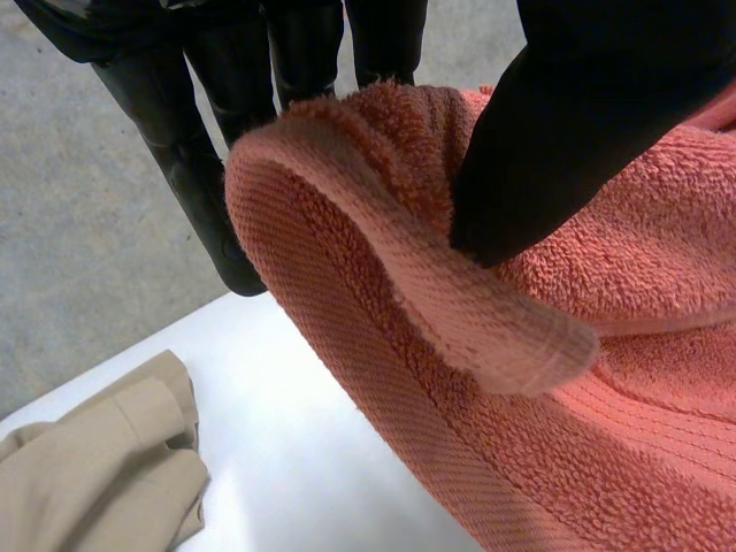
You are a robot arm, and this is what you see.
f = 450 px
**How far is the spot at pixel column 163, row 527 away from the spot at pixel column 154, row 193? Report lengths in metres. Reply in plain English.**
It's about 0.480m.

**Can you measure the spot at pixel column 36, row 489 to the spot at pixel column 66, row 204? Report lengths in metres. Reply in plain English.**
Estimated: 0.422m.

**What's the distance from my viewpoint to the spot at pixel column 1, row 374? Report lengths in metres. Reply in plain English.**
Depth: 0.587m.

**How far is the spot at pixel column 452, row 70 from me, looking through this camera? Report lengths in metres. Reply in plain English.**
It's roughly 0.773m from the lens.

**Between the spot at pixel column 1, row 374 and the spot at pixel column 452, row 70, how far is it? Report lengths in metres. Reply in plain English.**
Approximately 0.812m.

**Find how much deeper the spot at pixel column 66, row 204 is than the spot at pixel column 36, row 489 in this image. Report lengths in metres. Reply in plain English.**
0.303m farther.

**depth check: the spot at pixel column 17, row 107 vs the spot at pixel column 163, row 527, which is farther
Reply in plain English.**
That would be the spot at pixel column 17, row 107.

